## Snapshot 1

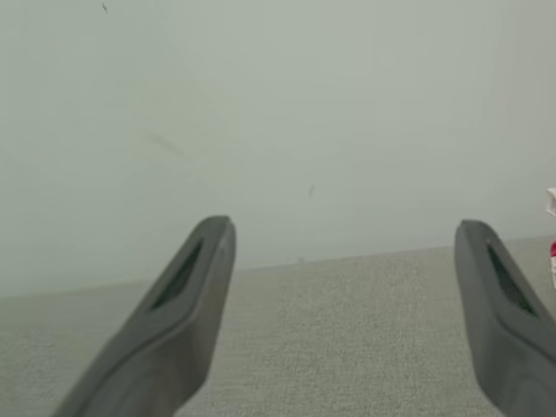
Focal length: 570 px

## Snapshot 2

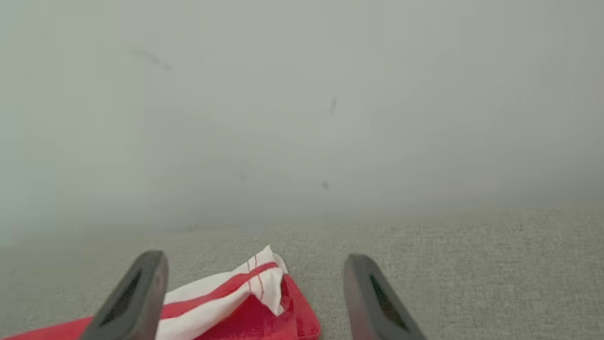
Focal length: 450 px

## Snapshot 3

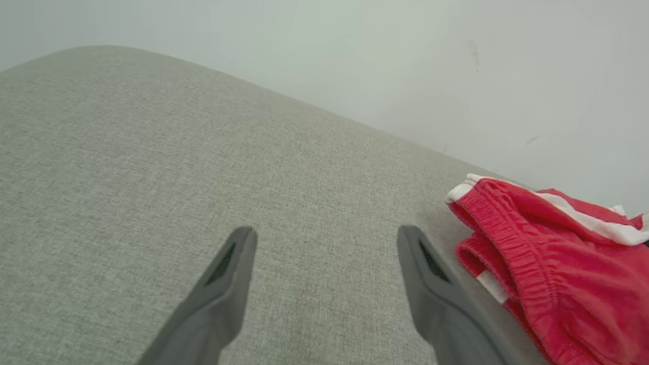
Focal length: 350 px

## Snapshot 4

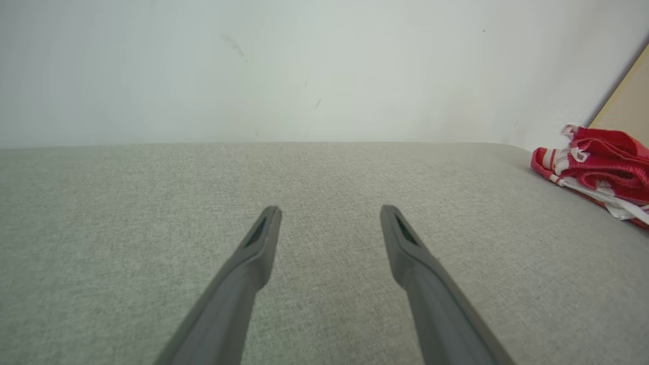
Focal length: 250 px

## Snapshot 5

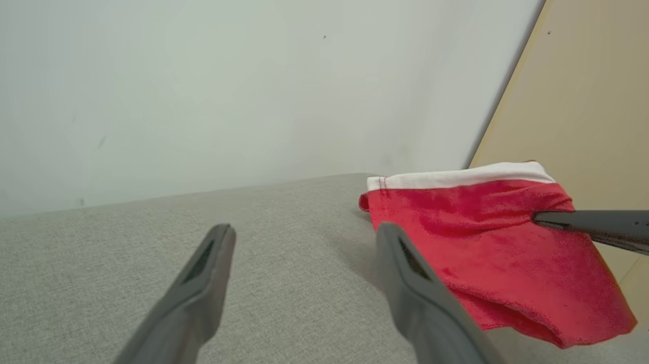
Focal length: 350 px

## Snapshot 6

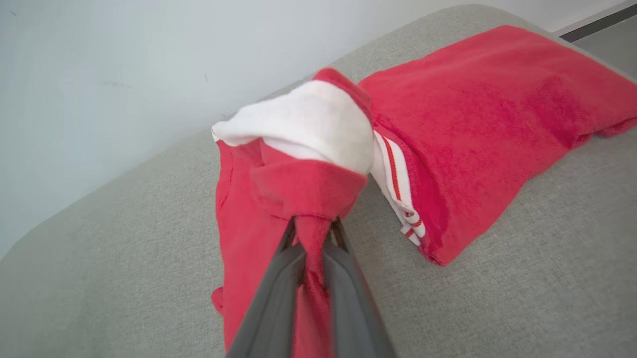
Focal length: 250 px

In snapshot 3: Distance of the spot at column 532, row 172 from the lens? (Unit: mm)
The spot at column 532, row 172 sits about 617mm away.
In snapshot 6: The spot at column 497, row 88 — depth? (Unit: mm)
I'd estimate 184mm.
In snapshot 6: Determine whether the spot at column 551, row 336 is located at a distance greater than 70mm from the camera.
Yes.
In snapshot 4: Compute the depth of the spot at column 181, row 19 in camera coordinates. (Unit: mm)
Around 348mm.
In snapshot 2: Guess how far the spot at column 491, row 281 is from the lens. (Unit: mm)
It's about 217mm away.
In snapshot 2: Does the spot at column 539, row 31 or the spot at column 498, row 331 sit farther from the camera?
Farther: the spot at column 539, row 31
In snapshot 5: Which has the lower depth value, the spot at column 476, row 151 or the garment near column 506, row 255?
That would be the garment near column 506, row 255.
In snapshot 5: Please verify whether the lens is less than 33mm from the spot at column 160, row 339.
No.
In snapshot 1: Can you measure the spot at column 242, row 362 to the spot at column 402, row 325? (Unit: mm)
Estimated: 109mm.
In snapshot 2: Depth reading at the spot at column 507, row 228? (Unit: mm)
Around 246mm.
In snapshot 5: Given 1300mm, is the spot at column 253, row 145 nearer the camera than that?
Yes.
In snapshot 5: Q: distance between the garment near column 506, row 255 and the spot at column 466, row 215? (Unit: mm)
roughly 45mm
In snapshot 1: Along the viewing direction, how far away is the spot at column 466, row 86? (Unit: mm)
About 603mm from the camera.
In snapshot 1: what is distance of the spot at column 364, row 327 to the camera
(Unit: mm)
It's 383mm away.
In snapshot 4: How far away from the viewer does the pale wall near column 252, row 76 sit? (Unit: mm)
Approximately 428mm.
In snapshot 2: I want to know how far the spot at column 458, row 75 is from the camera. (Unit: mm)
Around 414mm.
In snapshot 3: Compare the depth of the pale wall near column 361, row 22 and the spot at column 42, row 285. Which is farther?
The pale wall near column 361, row 22 is the more distant one.
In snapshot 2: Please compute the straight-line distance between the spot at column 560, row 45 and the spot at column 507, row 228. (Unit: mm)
approx 207mm
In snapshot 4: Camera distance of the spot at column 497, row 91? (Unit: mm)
That's 698mm.
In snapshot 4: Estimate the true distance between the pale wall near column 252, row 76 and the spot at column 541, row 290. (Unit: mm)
It comes to 468mm.
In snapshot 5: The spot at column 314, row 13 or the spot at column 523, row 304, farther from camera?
The more distant is the spot at column 314, row 13.
